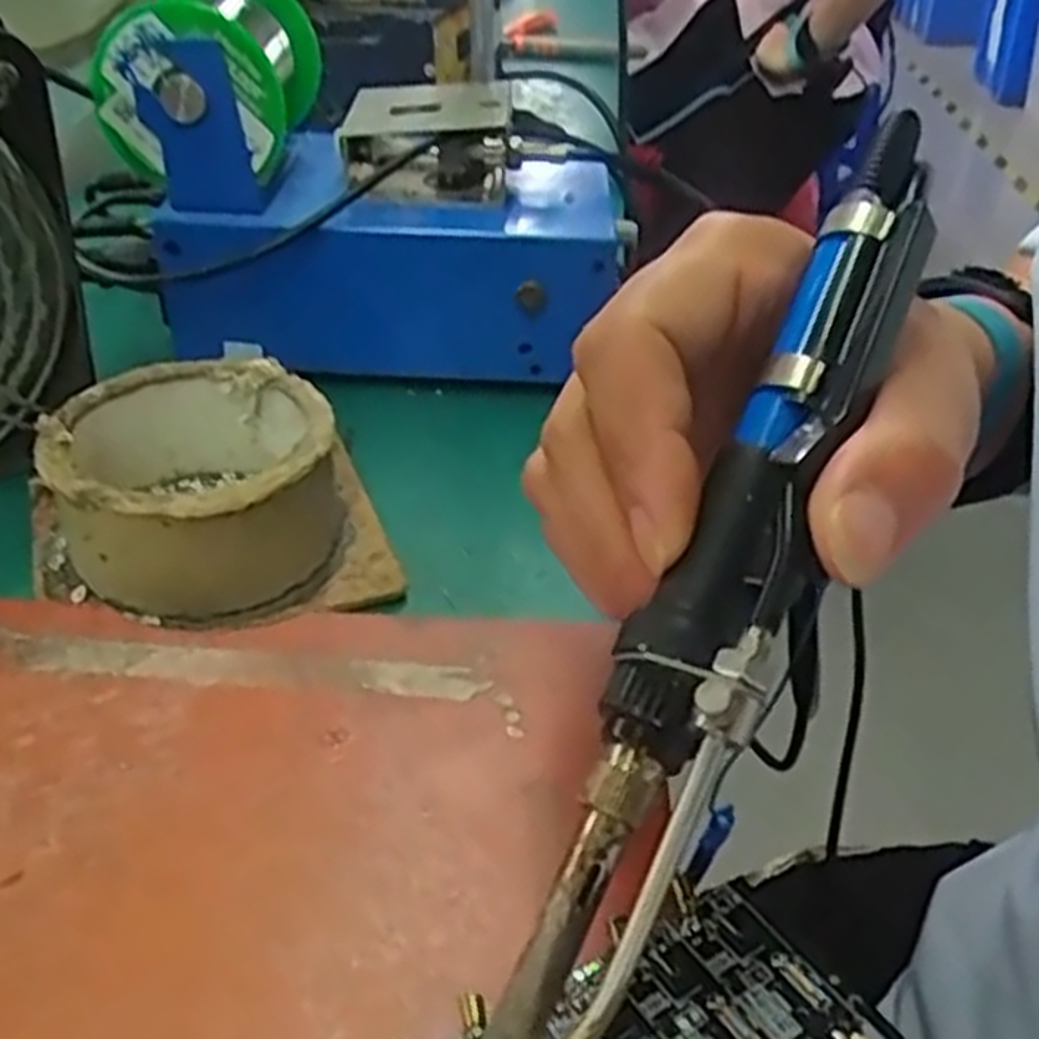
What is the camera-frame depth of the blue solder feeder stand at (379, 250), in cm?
45.5
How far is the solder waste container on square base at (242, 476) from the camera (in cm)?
34.8
